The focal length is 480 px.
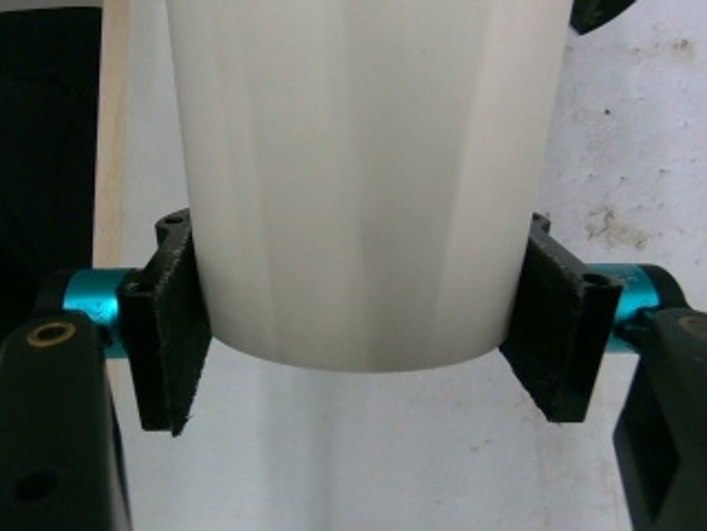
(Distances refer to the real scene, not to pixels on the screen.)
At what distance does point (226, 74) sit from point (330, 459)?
132mm

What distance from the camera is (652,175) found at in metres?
0.183

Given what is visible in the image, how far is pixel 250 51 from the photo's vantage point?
6.3 centimetres

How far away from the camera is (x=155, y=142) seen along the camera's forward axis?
0.567 ft

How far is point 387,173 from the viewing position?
0.218ft

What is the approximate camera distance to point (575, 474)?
16.5 cm

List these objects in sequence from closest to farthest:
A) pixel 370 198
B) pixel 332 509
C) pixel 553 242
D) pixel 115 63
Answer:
pixel 370 198 → pixel 553 242 → pixel 332 509 → pixel 115 63

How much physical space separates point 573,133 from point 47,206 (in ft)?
0.935

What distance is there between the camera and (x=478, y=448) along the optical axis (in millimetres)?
164

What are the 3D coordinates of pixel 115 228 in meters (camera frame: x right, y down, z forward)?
(-0.086, -0.013, 0.167)

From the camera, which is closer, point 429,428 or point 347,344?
point 347,344

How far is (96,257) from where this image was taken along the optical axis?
0.165 m

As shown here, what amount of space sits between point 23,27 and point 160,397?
438mm

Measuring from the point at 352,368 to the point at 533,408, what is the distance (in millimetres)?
114

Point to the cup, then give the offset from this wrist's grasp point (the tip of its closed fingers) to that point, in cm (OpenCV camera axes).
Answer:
(361,175), offset (0.3, -1.9, -4.6)

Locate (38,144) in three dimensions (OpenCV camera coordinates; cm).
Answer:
(-19.8, -7.6, 28.3)

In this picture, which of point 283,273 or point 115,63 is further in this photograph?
point 115,63

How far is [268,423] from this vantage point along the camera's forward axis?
6.31 inches
